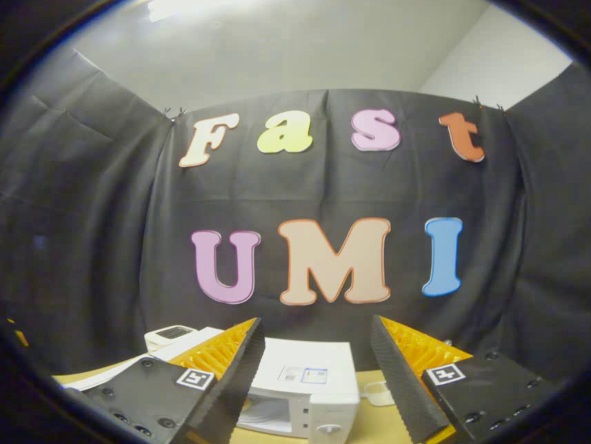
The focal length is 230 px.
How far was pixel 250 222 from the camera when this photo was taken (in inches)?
30.44

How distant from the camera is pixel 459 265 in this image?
62.5cm

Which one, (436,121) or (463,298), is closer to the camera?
(463,298)

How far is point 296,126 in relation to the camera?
32.85 inches

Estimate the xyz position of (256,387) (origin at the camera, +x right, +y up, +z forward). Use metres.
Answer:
(-0.078, -0.326, 0.276)

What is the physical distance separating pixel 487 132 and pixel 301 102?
0.90m

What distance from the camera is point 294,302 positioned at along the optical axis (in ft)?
2.29

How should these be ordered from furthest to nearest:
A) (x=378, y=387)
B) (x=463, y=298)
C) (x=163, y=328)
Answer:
(x=163, y=328) → (x=463, y=298) → (x=378, y=387)

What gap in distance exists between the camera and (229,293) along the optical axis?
2.385 ft

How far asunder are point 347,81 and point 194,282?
97.08 inches

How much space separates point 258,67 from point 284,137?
5.296ft

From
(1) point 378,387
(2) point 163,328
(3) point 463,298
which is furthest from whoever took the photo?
(2) point 163,328

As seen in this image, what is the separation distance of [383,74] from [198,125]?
1.99m

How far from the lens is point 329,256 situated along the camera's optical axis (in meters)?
0.71

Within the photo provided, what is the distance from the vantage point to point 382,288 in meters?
0.66

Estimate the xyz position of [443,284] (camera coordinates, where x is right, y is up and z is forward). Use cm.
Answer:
(51.8, -25.3, 62.4)

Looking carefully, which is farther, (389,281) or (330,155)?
(330,155)

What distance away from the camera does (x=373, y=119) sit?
78.6cm

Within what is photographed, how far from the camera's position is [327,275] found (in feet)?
2.28

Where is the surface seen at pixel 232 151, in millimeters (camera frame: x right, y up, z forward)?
(-264, 329, 847)

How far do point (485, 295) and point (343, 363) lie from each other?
0.67 meters

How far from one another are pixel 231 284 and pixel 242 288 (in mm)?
45
